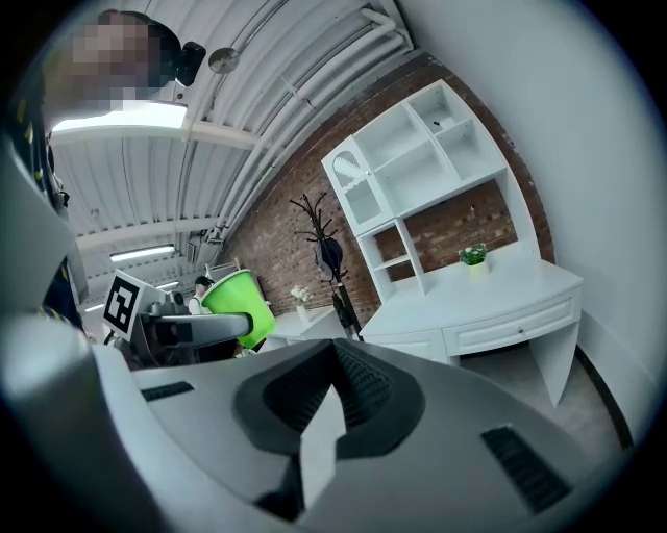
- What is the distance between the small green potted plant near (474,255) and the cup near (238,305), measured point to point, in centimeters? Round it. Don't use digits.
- one hundred eight centimetres
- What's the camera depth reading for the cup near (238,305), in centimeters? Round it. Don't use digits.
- fifteen centimetres
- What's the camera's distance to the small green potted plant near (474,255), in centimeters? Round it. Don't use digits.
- seventy-three centimetres
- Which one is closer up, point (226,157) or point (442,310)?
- point (442,310)
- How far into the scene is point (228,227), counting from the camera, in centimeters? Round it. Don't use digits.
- two hundred fifty-six centimetres
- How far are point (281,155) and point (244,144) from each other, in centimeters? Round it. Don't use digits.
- forty-five centimetres
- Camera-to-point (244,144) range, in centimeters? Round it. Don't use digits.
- one hundred thirty-four centimetres
